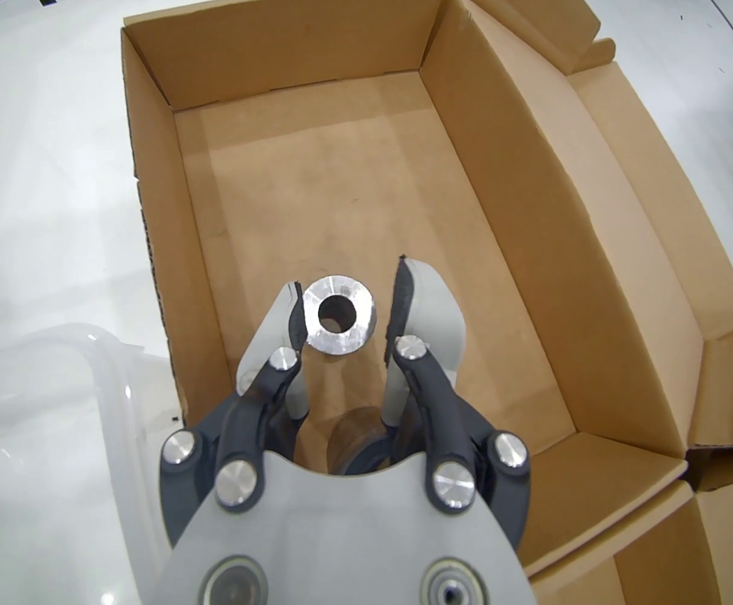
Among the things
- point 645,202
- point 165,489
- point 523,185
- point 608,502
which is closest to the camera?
point 165,489

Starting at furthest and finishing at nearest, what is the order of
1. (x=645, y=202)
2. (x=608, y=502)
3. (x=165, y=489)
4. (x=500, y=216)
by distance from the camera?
(x=645, y=202)
(x=500, y=216)
(x=608, y=502)
(x=165, y=489)

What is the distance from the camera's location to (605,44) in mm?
255

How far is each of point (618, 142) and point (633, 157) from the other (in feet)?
0.070

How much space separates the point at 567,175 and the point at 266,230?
7.19 inches

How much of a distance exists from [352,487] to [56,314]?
0.718ft

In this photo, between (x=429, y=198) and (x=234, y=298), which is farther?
(x=429, y=198)

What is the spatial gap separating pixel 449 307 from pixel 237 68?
21.4cm

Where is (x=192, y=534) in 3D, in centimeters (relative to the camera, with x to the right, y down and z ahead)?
(-3.1, 4.2, 5.1)

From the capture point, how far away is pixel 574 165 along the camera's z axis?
0.162 m

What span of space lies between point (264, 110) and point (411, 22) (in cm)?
12.5

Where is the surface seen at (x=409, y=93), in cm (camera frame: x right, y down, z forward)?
(3.5, -17.2, 22.4)

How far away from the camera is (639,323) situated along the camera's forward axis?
14.2cm

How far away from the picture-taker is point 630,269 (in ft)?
0.506

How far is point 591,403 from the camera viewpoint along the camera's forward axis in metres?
0.177

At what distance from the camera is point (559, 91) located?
22.5cm

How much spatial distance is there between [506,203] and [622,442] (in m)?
0.160

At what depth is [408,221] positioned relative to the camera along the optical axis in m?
0.204

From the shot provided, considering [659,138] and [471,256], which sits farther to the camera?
[659,138]

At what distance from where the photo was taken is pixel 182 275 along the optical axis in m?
0.140

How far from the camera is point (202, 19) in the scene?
144 mm

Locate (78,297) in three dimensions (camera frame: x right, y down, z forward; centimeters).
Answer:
(-18.1, -0.2, 16.9)

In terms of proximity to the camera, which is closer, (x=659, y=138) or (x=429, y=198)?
(x=429, y=198)
